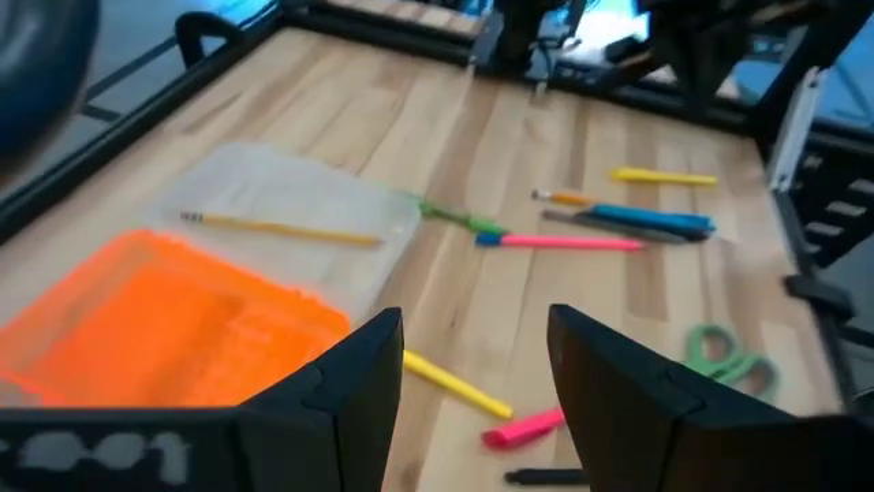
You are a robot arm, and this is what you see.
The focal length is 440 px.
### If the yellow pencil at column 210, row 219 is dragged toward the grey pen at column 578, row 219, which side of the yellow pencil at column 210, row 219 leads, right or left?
right

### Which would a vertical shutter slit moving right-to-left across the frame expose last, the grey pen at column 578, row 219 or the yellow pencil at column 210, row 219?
the yellow pencil

